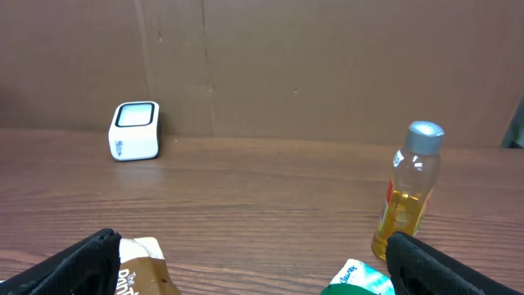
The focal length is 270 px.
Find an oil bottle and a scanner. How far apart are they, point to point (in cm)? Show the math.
Oil bottle: at (407, 190), depth ≈ 27.4 cm
Scanner: at (135, 129), depth ≈ 51.4 cm
Difference across the image ≈ 40.2 cm
Depth difference = 51.4 - 27.4 = 24.0 cm
Distance = √(difference across the image² + depth difference²) = √(40.2² + 24.0²) = 46.8 cm
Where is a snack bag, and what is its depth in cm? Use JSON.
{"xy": [140, 266], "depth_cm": 27.7}
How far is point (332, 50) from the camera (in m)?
0.539
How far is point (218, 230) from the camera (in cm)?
35.4
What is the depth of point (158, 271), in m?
0.281
